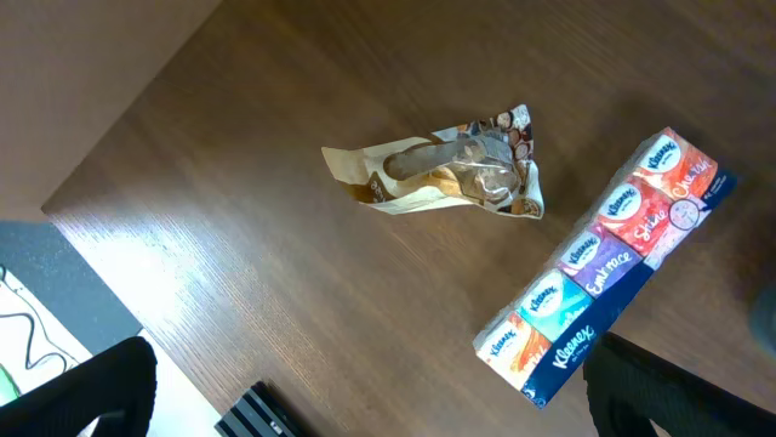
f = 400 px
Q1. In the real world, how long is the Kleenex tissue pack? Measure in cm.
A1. 26.2 centimetres.

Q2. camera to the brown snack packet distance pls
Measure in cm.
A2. 37.7 centimetres.

